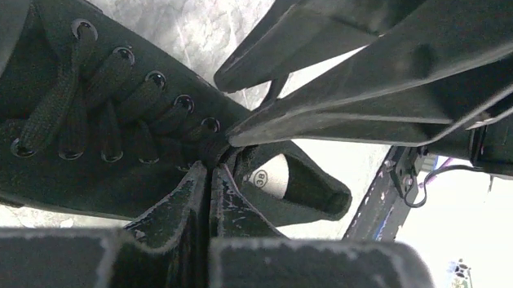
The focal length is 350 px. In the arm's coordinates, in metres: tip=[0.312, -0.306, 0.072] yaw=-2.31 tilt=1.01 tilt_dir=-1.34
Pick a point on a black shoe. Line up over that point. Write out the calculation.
Black shoe: at (46, 114)
Going straight down, the gripper lands at: (137, 148)
Error right in the picture ≈ -0.059 m
Error up in the picture ≈ 0.025 m
Picture right, in the arm's axes = (cos(yaw), sin(yaw)) = (cos(-2.31), sin(-2.31)) = (-0.674, -0.739)
Picture up, in the arm's axes = (-sin(yaw), cos(yaw)) = (0.739, -0.674)
Move = error right × picture right + error up × picture up = -0.059 × (-0.674, -0.739) + 0.025 × (0.739, -0.674) = (0.058, 0.027) m
Goal = tip + move = (0.312, -0.306) + (0.058, 0.027) = (0.370, -0.279) m
Length of the move = √(0.058² + 0.027²) = 0.064 m
Lined up before moving (within 0.02 m)? 0.064 ≥ 0.02, so no
